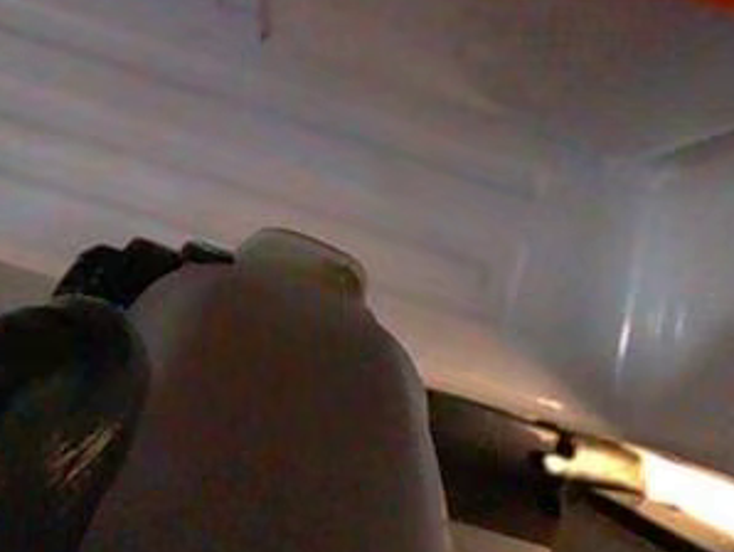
### Find the depth of the spot at pixel (70,494). Roughly is fine. Tell me briefly.
Somewhere near 85 millimeters.

### Find the depth of the spot at pixel (415,237). Roughly is fine. Tell me briefly.
Somewhere near 389 millimeters.

### Find the depth of the spot at pixel (57,97). Roughly is fine. Tell me briefly.
Somewhere near 364 millimeters.

### Find the depth of the spot at pixel (461,250). Roughly is fine. Tell me briefly.
Somewhere near 392 millimeters.

